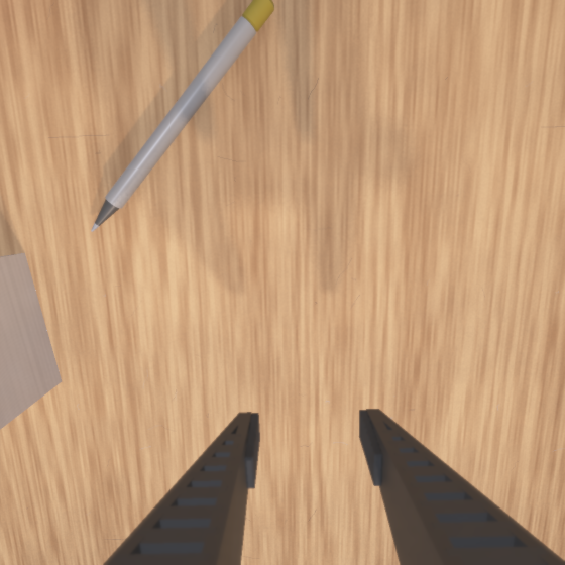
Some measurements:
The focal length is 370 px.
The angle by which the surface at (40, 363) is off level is 90°.
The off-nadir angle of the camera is 12°.
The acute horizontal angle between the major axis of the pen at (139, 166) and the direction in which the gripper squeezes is 46°.
